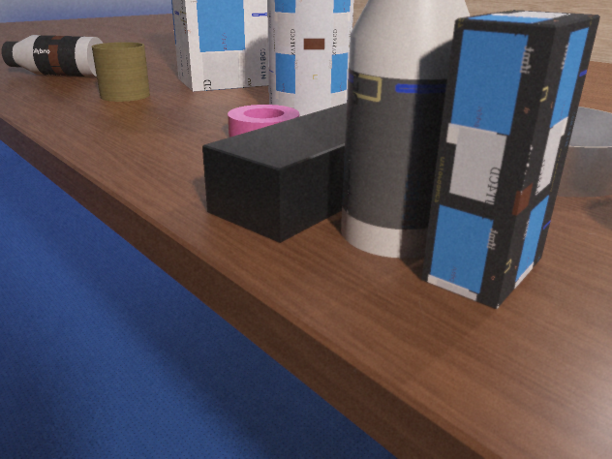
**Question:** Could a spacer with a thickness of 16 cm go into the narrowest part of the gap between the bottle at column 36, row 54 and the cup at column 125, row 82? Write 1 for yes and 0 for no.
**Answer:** 0

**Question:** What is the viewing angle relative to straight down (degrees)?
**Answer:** ~63 deg

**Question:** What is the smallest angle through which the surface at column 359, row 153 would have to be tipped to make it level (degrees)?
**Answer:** ~90 deg

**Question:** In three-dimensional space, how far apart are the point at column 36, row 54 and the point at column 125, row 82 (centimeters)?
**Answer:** ~18 cm

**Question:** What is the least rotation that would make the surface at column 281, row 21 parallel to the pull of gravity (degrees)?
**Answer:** ~0 deg

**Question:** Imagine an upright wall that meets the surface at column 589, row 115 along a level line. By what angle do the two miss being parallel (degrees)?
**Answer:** ~1 deg

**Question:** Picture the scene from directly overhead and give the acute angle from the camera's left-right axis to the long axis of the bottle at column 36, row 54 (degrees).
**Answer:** ~9 deg

